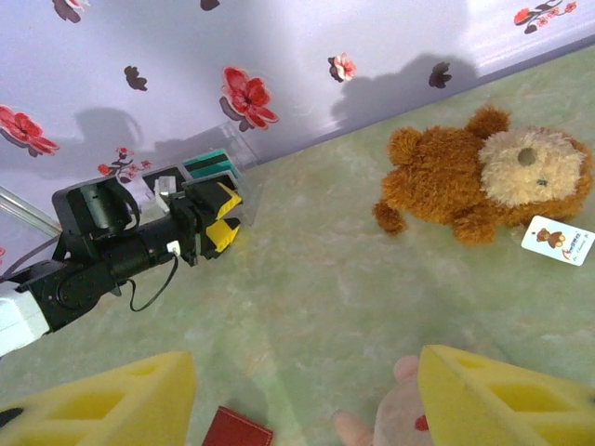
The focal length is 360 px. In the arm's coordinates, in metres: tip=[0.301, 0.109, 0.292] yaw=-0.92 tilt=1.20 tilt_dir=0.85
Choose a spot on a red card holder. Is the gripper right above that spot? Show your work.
Red card holder: pixel (232, 429)
Spot straight below the gripper: below the image
Offset right in the image ≈ -0.219 m
Offset up in the image ≈ 0.052 m
Image right, in the arm's axes = (cos(yaw), sin(yaw)) = (cos(-0.92), sin(-0.92)) = (0.606, -0.796)
Image up, in the arm's axes = (-sin(yaw), cos(yaw)) = (0.796, 0.606)
Move = offset right × image right + offset up × image up = -0.219 × (0.606, -0.796) + 0.052 × (0.796, 0.606) = (-0.091, 0.206) m
Target = tip + move = (0.301, 0.109) + (-0.091, 0.206) = (0.210, 0.315) m
Distance to move = √((-0.091)² + 0.206²) = 0.225 m
Lined up (within 0.02 m)? 0.225 ≥ 0.02, so no
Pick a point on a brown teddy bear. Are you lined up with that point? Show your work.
Brown teddy bear: pixel (478, 177)
Spot straight below the gripper: below the image
Offset right in the image ≈ 0.087 m
Offset up in the image ≈ 0.230 m
Image right, in the arm's axes = (cos(yaw), sin(yaw)) = (cos(-0.92), sin(-0.92)) = (0.606, -0.796)
Image up, in the arm's axes = (-sin(yaw), cos(yaw)) = (0.796, 0.606)
Move = offset right × image right + offset up × image up = 0.087 × (0.606, -0.796) + 0.230 × (0.796, 0.606) = (0.236, 0.070) m
Target = tip + move = (0.301, 0.109) + (0.236, 0.070) = (0.537, 0.179) m
Distance to move = √(0.236² + 0.070²) = 0.246 m
Lined up (within 0.02 m)? 0.246 ≥ 0.02, so no
